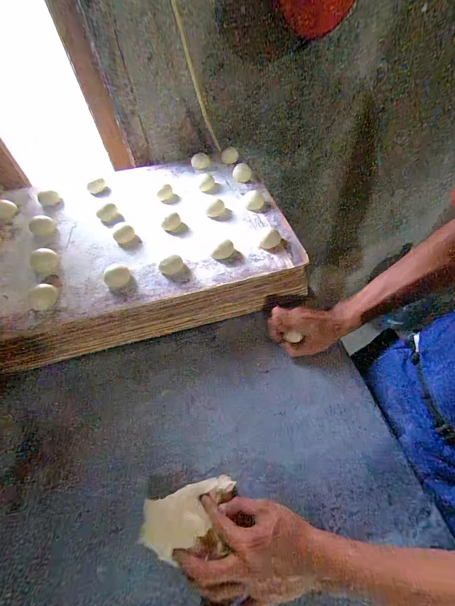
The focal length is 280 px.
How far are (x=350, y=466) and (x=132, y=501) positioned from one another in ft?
0.970

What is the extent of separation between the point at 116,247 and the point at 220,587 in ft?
1.677

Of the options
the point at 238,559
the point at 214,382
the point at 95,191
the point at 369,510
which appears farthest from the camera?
the point at 95,191

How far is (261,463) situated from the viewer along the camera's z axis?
15.85 inches

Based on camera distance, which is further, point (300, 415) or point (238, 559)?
point (300, 415)

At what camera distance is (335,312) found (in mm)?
465

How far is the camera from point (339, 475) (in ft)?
1.255

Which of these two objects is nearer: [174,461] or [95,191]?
[174,461]

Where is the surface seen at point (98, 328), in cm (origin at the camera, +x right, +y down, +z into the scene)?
(-21.3, 4.4, 48.6)

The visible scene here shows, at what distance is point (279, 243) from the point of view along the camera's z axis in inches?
19.79

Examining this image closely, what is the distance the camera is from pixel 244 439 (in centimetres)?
42.3

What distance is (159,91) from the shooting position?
625mm

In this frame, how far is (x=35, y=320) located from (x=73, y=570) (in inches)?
13.04

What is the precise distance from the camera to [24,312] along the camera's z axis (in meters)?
0.471

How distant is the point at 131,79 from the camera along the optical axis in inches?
23.16

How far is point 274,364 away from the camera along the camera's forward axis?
476 millimetres

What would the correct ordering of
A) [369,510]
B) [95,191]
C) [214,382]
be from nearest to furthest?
[369,510] → [214,382] → [95,191]

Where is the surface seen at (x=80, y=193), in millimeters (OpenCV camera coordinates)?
(-336, -251, 665)

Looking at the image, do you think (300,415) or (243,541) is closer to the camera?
(243,541)

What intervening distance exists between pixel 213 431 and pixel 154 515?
122 millimetres

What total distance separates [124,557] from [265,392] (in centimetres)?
26.5

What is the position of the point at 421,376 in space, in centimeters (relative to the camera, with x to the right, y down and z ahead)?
(27.4, 10.4, 39.1)

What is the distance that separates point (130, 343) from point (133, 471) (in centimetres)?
20.4
